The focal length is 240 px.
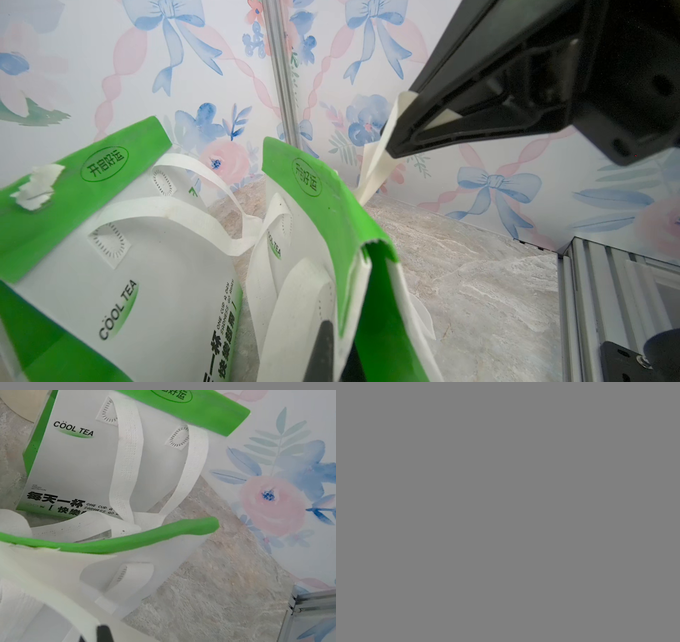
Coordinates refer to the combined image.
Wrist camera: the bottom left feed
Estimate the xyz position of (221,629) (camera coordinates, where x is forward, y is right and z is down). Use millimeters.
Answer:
(517, 93, 201)

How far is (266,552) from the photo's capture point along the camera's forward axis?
2.276 feet

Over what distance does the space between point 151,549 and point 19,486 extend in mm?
325

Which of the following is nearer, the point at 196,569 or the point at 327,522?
the point at 196,569

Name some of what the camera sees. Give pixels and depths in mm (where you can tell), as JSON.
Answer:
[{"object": "back bag", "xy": [79, 462], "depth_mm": 271}, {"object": "takeout receipt", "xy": [35, 578]}]

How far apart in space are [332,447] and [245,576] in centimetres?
28.8

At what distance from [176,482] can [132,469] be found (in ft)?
0.391

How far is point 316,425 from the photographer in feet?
1.716

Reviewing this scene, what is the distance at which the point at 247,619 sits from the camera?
569mm

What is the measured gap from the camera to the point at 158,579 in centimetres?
18.7

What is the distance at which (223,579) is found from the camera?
1.876 ft

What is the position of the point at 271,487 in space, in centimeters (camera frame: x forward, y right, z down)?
(62.2, 22.1, -6.2)

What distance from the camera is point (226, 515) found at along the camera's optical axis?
664 millimetres

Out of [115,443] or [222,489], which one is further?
[222,489]

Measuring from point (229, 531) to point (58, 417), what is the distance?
511mm

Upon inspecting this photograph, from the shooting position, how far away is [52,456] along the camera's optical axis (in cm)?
24.9

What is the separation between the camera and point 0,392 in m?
0.389

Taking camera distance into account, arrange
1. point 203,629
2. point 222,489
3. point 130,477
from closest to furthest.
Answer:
point 130,477, point 203,629, point 222,489
